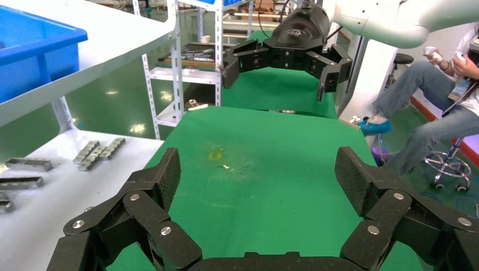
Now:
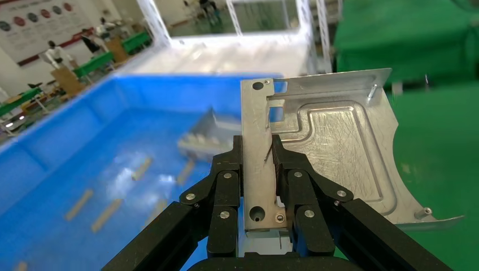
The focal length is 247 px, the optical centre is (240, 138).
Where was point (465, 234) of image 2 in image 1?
[234, 221]
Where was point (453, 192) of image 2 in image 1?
[243, 189]
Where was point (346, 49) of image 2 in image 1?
hidden
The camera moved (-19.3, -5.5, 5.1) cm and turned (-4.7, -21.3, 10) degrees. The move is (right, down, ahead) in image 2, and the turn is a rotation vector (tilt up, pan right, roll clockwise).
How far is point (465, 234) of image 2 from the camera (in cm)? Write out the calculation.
Same point in image 1: (234, 221)
Lens distortion: small
Without the rotation = (234, 221) rotated by (4.7, 21.3, -10) degrees = (342, 196)
Shift in x = 342 - 465 = -123 px
Pixels from centre = 342 - 240 = 102 px
Depth = (focal length * move right - pixels from centre * move ahead) / shift = (247 * (-19.3) - 102 * 5.1) / (-123) = (-4767.1 - 520.2) / (-123) = -5287.3 / (-123) = 43.0 cm
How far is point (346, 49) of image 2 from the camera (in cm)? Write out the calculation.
Same point in image 1: hidden, so can't triangulate
Depth ≈ 133.1 cm
